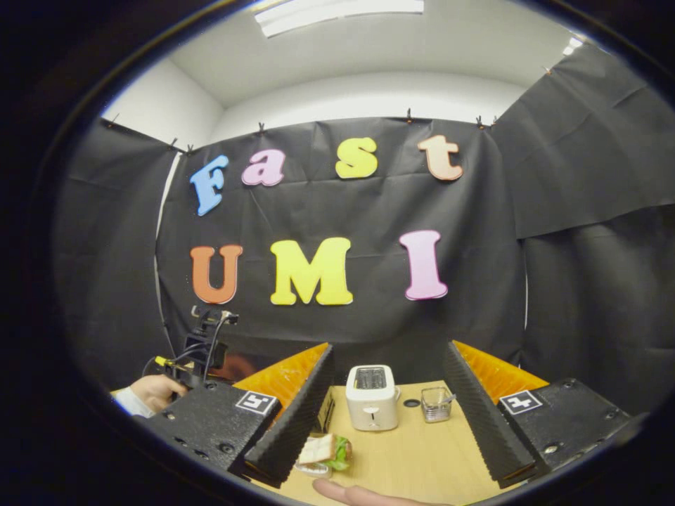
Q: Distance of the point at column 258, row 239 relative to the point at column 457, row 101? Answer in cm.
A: 145.6 cm.
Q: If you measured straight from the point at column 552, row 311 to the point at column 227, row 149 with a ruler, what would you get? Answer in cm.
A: 178.1 cm.
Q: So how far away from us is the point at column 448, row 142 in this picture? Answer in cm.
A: 89.7 cm.
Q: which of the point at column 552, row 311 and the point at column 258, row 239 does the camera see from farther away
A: The point at column 258, row 239.
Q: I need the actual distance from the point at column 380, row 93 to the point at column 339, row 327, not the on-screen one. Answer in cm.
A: 148.7 cm.
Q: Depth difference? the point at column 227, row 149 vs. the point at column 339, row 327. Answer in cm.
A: 15.9 cm.
